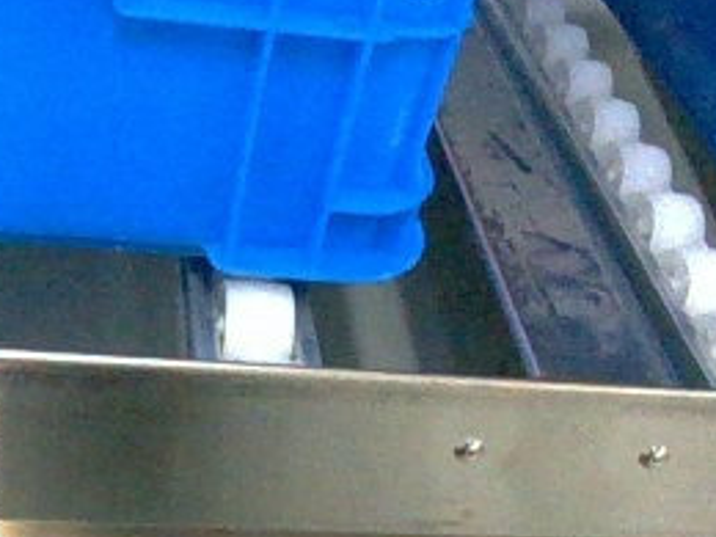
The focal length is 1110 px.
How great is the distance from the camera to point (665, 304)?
0.402 meters

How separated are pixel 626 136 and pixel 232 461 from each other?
10.82 inches

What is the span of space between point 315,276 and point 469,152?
0.094 meters

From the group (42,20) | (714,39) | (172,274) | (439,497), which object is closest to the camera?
(42,20)

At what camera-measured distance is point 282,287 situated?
1.108 ft

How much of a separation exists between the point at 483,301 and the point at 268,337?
71 mm

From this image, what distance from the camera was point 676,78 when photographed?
53.0cm

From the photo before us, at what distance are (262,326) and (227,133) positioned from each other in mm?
61

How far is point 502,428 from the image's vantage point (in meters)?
0.303

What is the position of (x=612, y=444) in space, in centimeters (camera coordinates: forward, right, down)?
(31.3, 7.0, 4.9)

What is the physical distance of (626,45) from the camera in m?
0.610

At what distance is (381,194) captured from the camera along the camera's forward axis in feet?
1.051

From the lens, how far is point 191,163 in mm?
306

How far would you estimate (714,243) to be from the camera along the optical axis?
1.484ft

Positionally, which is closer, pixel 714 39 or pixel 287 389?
pixel 287 389

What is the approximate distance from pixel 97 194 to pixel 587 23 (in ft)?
1.313

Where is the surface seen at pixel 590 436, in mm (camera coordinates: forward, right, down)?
(310, 63, 47)

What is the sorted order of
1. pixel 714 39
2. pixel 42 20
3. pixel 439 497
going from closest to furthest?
pixel 42 20, pixel 439 497, pixel 714 39

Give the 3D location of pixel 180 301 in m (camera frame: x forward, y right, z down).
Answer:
(0.343, -0.056, 0.011)

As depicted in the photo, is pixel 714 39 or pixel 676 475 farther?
pixel 714 39

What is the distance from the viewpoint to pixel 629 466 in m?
0.319

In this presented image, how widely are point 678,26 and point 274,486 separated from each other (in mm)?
337

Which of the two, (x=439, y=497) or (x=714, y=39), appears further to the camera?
(x=714, y=39)
